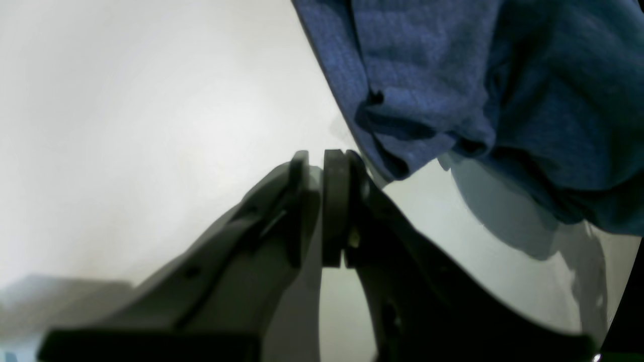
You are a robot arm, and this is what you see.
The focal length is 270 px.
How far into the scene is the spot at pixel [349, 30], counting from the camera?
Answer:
5.8 inches
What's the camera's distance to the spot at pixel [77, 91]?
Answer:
3.9 inches
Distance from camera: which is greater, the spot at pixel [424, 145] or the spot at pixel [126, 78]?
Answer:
The spot at pixel [424, 145]
